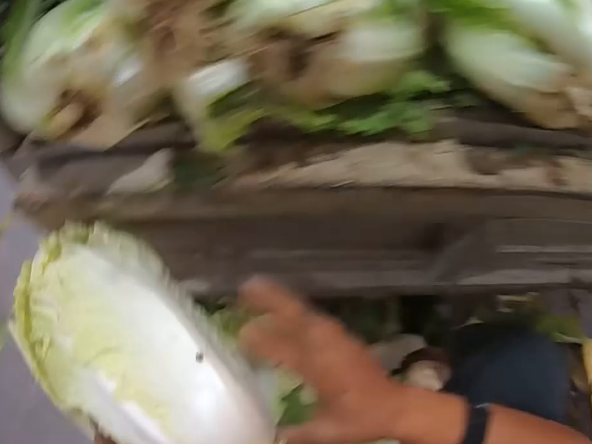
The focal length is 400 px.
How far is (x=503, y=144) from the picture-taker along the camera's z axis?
1.070ft

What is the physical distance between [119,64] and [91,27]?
0.147ft

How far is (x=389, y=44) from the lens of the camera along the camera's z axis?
11.61 inches

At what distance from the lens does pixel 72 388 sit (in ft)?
0.798

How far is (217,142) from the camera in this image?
0.951 ft

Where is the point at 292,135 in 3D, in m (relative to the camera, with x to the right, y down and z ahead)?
(-0.004, -0.076, 0.346)

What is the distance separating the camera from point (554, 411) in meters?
0.947

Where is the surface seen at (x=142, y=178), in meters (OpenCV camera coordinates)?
(-0.135, -0.040, 0.332)

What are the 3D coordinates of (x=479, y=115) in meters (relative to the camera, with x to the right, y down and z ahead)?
(0.165, -0.102, 0.328)

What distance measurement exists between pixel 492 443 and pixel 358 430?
11.7 cm

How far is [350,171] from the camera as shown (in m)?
0.322

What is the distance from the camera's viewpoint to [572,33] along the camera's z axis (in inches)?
9.23

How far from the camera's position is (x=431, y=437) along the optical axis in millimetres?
275

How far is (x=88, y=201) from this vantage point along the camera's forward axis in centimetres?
33.7
